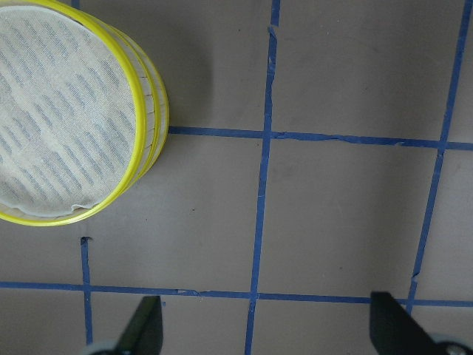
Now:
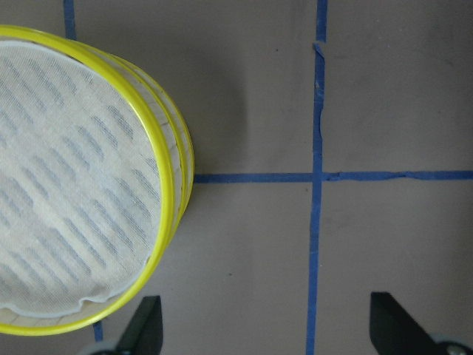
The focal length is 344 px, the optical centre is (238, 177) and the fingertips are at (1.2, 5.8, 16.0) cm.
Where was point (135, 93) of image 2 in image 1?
[121, 51]
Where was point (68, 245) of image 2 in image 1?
[65, 165]
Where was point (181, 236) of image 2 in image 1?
[156, 175]
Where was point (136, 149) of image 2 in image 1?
[120, 94]
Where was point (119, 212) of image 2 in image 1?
[105, 142]
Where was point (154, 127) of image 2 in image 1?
[133, 77]
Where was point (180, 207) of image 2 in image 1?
[152, 145]
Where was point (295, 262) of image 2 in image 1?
[246, 203]
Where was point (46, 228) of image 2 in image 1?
[49, 151]
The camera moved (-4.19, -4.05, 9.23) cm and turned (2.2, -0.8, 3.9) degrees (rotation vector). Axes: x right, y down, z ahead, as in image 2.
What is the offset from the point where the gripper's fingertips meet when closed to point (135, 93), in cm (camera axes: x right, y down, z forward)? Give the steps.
Match in image 1: (121, 51)
Lens distortion: small
Without the rotation = (121, 51) rotated by (-2.2, 0.8, -3.9) degrees = (120, 74)
Shift in y = 74 − 93 = -19 px
Pixels from centre = 74 − 177 = -103 px
Depth = (focal length × move down − pixels from centre × move ahead) ÷ shift = (344 × (-4.05) − (-103) × 9.23) ÷ (-19) = (-1393.2 − (-950.69)) ÷ (-19) = -442.51 ÷ (-19) = 23.3 cm
Right of the camera = (x − centre x) × depth ÷ focal length = (135 − 238) × 23.3 ÷ 344 = -7.0 cm
Down from the camera = (y − centre y) × depth ÷ focal length = (93 − 177) × 23.3 ÷ 344 = -5.7 cm
From the fingertips = (right, down, depth) − fingertips = (-7.0, -5.7, 23.3) − (1.2, 5.8, 16.0) = (-8.2, -11.5, 7.3) cm
Between the fingers? no
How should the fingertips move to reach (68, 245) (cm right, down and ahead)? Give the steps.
Match in image 1: (65, 165)
Lens distortion: small
Without the rotation = (65, 165) rotated by (-2.2, 0.8, -3.9) degrees = (71, 190)
Shift in y = 190 − 245 = -55 px
Pixels from centre = 190 − 177 = 13 px
Depth = (focal length × move down − pixels from centre × move ahead) ÷ shift = (344 × (-4.05) − 13 × 9.23) ÷ (-55) = (-1393.2 − 119.99) ÷ (-55) = -1513.19 ÷ (-55) = 27.5 cm
Right of the camera = (x − centre x) × depth ÷ focal length = (68 − 238) × 27.5 ÷ 344 = -13.6 cm
Down from the camera = (y − centre y) × depth ÷ focal length = (245 − 177) × 27.5 ÷ 344 = 5.4 cm
From the fingertips = (right, down, depth) − fingertips = (-13.6, 5.4, 27.5) − (1.2, 5.8, 16.0) = (-14.8, -0.4, 11.5) cm
Between the fingers? no
